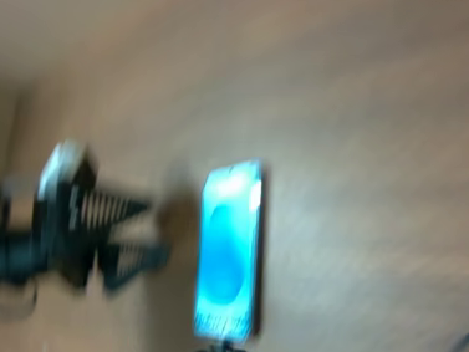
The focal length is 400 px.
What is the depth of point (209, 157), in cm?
40.2
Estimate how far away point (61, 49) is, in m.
0.760
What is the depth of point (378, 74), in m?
0.285
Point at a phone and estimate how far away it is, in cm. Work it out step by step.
Position in the image: (230, 240)
Endpoints: (225, 339), (235, 164)
Span in pixels = sqrt((235 - 225)**2 + (339 - 164)**2) = 175 px
Physical span ~ 15.1 cm
Depth = focal length * physical span / span in pixels = 400 * 15.1 / 175 = 34.5 cm
